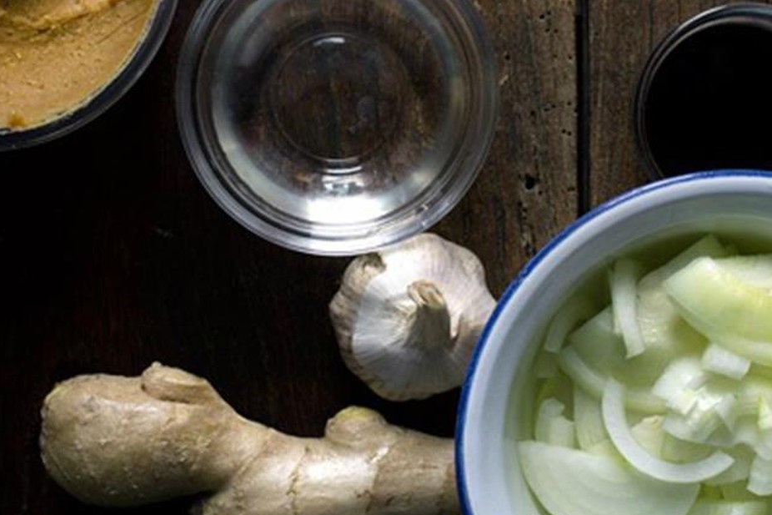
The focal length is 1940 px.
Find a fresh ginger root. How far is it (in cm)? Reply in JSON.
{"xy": [244, 468], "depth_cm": 64.4}
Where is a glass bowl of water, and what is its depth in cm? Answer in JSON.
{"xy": [337, 93], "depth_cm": 67.5}
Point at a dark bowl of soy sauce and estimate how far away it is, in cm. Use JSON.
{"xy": [744, 96], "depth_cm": 64.7}
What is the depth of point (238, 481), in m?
0.643
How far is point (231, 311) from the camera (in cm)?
66.2
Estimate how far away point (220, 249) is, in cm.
66.3
